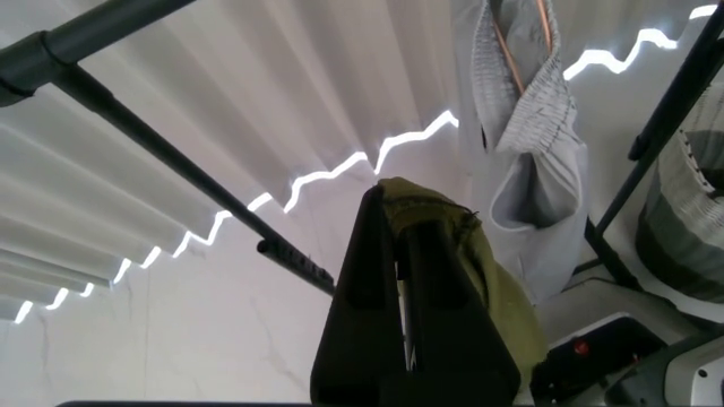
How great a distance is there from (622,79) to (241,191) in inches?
60.73

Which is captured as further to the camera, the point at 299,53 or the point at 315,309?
the point at 315,309

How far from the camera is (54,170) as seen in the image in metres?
1.081

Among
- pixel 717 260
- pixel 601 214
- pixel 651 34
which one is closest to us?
pixel 717 260

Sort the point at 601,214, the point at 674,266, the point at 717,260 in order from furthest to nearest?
the point at 601,214 → the point at 674,266 → the point at 717,260

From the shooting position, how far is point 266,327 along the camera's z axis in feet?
4.412

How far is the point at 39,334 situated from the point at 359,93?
1.773 meters

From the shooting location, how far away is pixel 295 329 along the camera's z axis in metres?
1.310

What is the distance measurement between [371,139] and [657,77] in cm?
108.5

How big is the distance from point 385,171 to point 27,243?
133.7cm

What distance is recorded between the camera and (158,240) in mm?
1539

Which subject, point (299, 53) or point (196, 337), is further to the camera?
point (196, 337)

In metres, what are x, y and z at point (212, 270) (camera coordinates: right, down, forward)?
(-0.611, 0.269, 1.520)

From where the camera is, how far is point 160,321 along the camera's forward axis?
1.482 m

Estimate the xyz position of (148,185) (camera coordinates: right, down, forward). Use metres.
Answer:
(-0.746, -0.072, 1.290)

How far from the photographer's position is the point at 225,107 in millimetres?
1152

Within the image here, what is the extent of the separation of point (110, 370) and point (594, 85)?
220.8cm

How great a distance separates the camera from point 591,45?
1.409 meters

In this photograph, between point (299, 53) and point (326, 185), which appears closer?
point (299, 53)

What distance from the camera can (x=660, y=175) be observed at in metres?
0.857

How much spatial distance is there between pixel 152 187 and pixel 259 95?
53.3 centimetres

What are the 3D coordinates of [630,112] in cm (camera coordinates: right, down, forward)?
(98.3, -34.1, 131.5)

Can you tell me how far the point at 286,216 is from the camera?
60.65 inches
